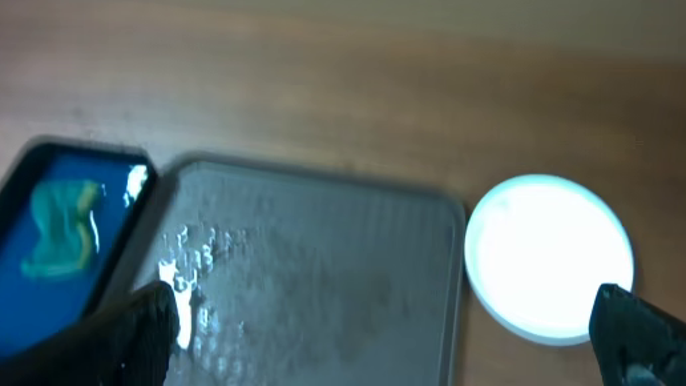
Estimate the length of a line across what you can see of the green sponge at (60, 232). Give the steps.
True size ≈ 11.8 cm
Opposite edges: (58, 277), (63, 181)
Size in the image = √((63 - 58)² + (277 - 181)²) = 96 px
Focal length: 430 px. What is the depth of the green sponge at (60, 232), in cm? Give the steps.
Depth = focal length · true size / size in the image = 430 · 11.8 / 96 = 52.9 cm
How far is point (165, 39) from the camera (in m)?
0.718
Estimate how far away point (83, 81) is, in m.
0.679
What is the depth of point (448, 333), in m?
0.473
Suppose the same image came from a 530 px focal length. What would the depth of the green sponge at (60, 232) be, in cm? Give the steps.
Depth = focal length · true size / size in the image = 530 · 11.8 / 96 = 65.1 cm
